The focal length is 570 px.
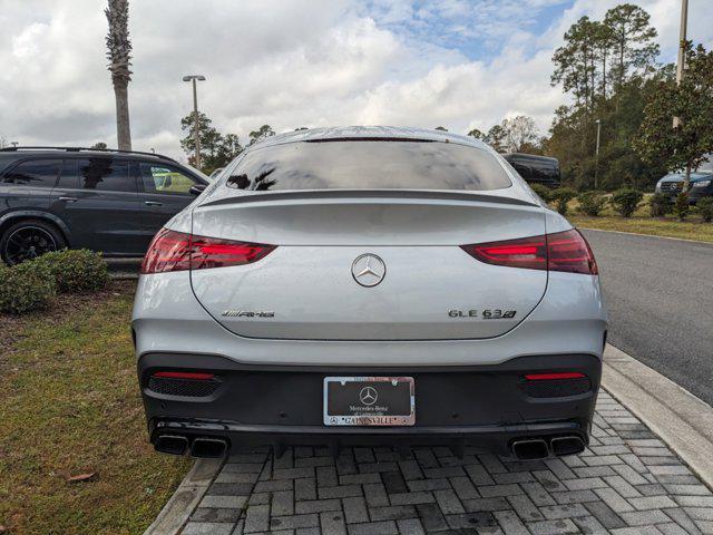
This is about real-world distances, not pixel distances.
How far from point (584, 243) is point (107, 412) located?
2944 millimetres

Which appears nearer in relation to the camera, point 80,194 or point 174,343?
point 174,343

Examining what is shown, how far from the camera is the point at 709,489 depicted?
2684 mm

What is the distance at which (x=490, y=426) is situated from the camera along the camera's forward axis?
219 centimetres

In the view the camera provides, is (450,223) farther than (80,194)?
No

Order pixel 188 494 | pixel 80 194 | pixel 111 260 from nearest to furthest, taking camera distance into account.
pixel 188 494
pixel 80 194
pixel 111 260

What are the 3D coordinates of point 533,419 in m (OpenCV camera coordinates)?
(0.68, 0.59, 2.21)

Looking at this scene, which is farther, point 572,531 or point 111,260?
point 111,260

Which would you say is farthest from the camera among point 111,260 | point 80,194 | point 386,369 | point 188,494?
point 111,260

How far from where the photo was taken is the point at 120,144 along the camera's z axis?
13234mm

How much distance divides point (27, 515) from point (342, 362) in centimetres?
161

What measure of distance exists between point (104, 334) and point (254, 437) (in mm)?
3597

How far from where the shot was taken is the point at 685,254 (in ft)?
35.7

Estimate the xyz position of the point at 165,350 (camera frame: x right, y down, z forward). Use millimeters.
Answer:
(-737, 320, 2215)

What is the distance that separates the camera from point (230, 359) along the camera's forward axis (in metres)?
2.17

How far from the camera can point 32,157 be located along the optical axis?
8.05m

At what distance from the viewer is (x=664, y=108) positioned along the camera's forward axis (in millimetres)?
19172

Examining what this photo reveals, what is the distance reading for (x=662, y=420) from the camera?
344cm

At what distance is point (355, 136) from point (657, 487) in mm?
2292

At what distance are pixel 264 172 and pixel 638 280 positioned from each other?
723 cm

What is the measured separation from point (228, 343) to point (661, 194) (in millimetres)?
20179

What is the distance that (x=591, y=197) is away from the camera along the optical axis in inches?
821

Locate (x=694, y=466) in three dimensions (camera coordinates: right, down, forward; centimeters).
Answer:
(169, 100, 287)
